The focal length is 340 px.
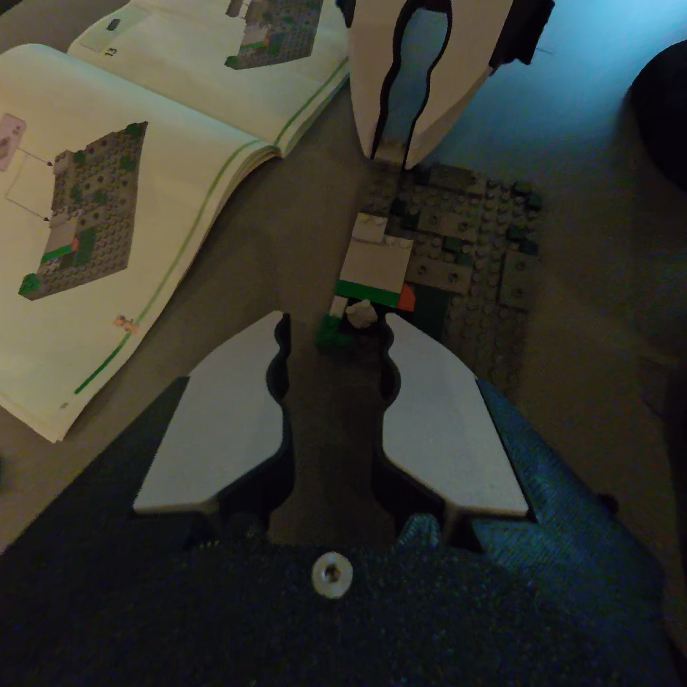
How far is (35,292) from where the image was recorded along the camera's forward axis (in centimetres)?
17.5

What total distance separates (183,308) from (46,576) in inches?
5.52

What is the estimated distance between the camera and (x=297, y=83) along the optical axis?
0.223 m

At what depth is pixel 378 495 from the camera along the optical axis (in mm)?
78

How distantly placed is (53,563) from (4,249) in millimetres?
208

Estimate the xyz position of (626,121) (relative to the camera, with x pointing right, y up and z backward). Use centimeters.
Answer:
(18.1, 14.2, -21.9)

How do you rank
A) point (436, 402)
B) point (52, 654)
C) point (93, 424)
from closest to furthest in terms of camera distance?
point (52, 654)
point (436, 402)
point (93, 424)

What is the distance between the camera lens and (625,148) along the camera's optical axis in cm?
21.2

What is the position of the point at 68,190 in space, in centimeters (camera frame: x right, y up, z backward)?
(-15.2, 8.5, -18.6)

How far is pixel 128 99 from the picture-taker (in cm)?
19.2

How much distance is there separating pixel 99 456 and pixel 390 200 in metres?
0.176

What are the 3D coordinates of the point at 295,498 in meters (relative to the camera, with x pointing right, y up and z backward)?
(-0.021, -0.068, -0.148)

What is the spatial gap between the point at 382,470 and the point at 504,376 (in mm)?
117

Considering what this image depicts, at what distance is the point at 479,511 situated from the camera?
0.063 metres

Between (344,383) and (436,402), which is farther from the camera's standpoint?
(344,383)

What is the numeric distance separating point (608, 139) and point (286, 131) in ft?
0.659

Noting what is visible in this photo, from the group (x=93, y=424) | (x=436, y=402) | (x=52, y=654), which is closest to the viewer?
(x=52, y=654)

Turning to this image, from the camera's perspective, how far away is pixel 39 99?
0.629ft

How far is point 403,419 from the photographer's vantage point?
0.081 meters

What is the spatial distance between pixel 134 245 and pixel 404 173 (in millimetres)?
155

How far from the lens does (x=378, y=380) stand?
0.541 ft

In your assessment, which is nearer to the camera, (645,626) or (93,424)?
(645,626)
